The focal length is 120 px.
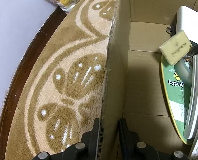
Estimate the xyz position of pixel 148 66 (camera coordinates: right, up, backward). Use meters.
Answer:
(0.073, 0.020, -0.169)

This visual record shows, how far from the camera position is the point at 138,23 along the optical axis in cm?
20.1

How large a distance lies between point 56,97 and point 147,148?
18.4 cm

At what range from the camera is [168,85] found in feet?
0.479

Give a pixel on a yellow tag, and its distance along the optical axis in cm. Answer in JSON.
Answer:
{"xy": [175, 47], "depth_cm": 13.0}

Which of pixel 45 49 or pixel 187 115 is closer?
pixel 187 115

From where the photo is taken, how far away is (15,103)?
86.3 cm

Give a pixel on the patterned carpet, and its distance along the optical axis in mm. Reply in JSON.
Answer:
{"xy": [71, 80], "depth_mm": 218}

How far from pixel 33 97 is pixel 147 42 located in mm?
246

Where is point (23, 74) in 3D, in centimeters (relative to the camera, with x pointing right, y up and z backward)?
(-63.9, 6.1, -89.9)

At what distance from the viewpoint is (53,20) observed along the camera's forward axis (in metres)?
0.992

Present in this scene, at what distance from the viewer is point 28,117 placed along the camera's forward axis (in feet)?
0.732

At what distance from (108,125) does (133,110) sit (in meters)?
0.084

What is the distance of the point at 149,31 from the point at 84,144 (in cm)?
20.0

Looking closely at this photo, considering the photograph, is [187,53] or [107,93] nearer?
[107,93]

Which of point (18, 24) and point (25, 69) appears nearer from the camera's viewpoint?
point (18, 24)

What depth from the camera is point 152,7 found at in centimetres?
16.2

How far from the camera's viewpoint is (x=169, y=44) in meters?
0.131

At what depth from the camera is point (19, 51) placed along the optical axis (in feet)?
2.721
